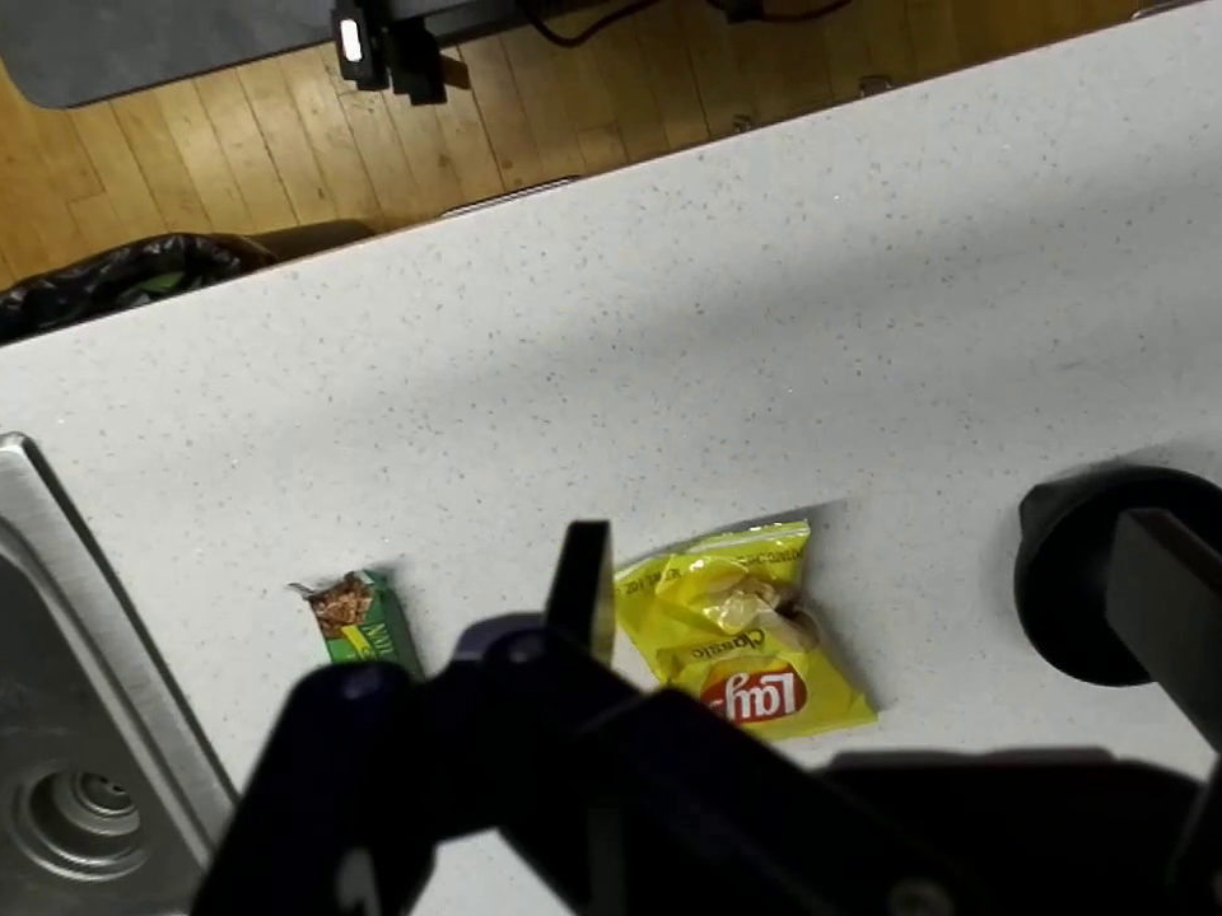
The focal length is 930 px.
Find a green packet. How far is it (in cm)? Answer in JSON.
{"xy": [354, 606], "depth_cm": 50.9}
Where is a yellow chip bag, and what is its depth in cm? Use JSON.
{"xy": [716, 621], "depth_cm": 50.1}
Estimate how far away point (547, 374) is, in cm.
49.0
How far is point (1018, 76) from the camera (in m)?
0.445
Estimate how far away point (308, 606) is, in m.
0.533
